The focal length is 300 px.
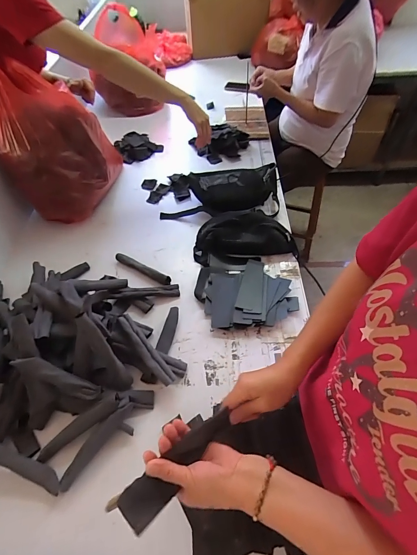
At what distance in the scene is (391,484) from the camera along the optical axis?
259mm

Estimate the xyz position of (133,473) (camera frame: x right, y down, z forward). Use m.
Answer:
(-0.145, 0.382, 0.591)

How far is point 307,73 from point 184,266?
2.896 feet

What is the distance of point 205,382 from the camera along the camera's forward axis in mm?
685

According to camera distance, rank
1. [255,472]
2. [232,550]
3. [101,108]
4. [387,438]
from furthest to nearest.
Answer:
[101,108], [232,550], [255,472], [387,438]

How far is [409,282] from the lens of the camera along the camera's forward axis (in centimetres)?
28.7

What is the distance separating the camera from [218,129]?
123.1 cm

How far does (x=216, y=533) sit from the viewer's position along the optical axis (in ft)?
1.57

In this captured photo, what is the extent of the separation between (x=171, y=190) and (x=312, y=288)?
946 millimetres

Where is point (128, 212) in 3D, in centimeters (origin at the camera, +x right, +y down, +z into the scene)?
(-27.2, -22.2, 103.6)

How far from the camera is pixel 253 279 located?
0.83m

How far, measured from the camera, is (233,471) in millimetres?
381

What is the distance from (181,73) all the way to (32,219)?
4.439 feet

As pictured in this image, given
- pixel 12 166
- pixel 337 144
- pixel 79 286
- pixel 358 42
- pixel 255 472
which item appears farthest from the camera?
pixel 337 144

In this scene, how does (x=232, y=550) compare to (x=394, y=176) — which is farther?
(x=394, y=176)

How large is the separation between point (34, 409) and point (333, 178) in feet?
7.03

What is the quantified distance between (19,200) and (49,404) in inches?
24.21

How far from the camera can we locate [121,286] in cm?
80.5

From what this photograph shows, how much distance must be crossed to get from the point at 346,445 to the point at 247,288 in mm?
490

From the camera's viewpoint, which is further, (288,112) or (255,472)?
(288,112)

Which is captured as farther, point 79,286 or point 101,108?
point 101,108

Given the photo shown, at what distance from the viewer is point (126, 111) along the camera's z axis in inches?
55.09

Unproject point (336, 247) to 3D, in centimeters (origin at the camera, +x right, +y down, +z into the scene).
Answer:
(93.4, -22.2, 222.5)
